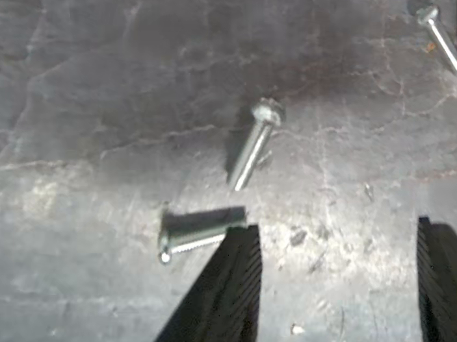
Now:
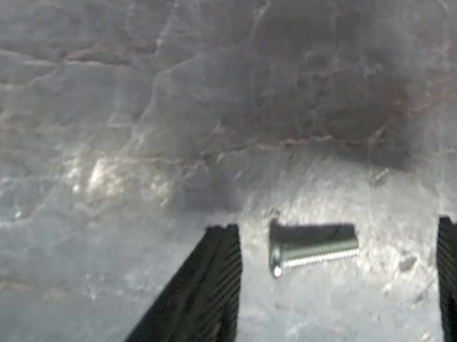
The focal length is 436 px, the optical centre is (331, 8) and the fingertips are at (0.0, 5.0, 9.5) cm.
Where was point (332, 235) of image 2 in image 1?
[222, 218]
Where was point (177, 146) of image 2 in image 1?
[58, 148]
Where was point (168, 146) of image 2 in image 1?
[48, 149]
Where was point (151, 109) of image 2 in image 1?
[26, 114]
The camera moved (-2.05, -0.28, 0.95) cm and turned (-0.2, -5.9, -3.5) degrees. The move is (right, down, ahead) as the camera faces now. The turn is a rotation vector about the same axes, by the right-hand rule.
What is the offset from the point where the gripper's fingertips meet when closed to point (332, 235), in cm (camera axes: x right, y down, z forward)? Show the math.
Same point in image 1: (222, 218)
Lens distortion: small
Without the rotation = (222, 218) rotated by (0.2, 5.9, 3.5) degrees = (257, 206)
Shift in x = 257 - 332 = -75 px
Pixels from centre = 257 - 331 = -74 px
Depth = (focal length · move right - pixels from centre · move ahead) / shift = (436 · (-2.05) - (-74) · 0.95) / (-75) = (-893.8 - (-70.3)) / (-75) = -823.5 / (-75) = 11.0 cm
Right of the camera ≈ 0.0 cm
Down from the camera ≈ 5.4 cm
Offset = (right, down, depth) - fingertips = (0.0, 5.4, 11.0) - (0.0, 5.0, 9.5) = (0.0, 0.4, 1.5) cm
If I closed now, would that point be between the fingertips? maybe
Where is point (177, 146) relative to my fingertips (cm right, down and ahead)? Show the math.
Same point in image 1: (58, 148)
Lens distortion: small
Without the rotation = (58, 148) rotated by (0.2, 5.9, 3.5) degrees = (110, 124)
Shift in x = 110 - 177 = -67 px
Pixels from centre = 110 - 331 = -221 px
Depth = (focal length · move right - pixels from centre · move ahead) / shift = (436 · (-2.05) - (-221) · 0.95) / (-67) = (-893.8 - (-209.95)) / (-67) = -683.85 / (-67) = 10.2 cm
Right of the camera = (x - centre x) · depth / focal length = (177 - 331) · 10.2 / 436 = -3.6 cm
Down from the camera = (y - centre y) · depth / focal length = (146 - 8) · 10.2 / 436 = 3.2 cm
Offset = (right, down, depth) - fingertips = (-3.6, 3.2, 10.2) - (0.0, 5.0, 9.5) = (-3.6, -1.8, 0.7) cm
If I closed now, would that point be between the fingertips? no
